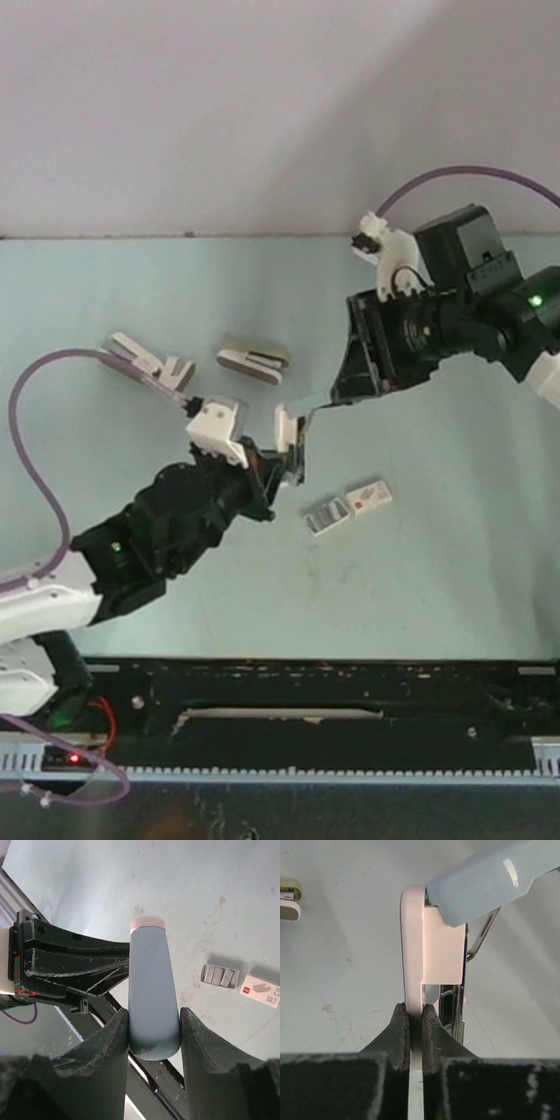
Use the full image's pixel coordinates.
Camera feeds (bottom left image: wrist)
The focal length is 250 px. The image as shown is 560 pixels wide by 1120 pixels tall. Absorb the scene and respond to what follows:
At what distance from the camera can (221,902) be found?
37.2 centimetres

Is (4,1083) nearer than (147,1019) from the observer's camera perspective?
Yes

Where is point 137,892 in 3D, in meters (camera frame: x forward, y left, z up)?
(0.447, 0.004, 0.156)

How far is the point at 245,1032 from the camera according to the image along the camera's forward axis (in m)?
0.378

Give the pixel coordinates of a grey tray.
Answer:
[221,974]

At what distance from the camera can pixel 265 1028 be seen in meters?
0.361

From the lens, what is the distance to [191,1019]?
11.5 centimetres

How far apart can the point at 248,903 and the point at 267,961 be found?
8.8 centimetres

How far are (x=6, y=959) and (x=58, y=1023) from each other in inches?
16.51

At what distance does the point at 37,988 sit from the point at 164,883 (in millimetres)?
290

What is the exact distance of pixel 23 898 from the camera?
0.614 meters

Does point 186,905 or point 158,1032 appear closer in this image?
point 158,1032

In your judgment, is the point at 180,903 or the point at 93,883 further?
the point at 93,883

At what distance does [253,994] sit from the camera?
0.349m

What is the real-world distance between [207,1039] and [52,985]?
0.574 ft

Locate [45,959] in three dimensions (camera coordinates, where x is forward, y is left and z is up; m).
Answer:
(0.213, 0.078, 0.017)

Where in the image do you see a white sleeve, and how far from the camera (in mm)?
(264, 986), 340 mm

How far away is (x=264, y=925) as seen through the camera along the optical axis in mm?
345

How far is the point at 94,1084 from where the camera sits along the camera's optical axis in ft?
0.170
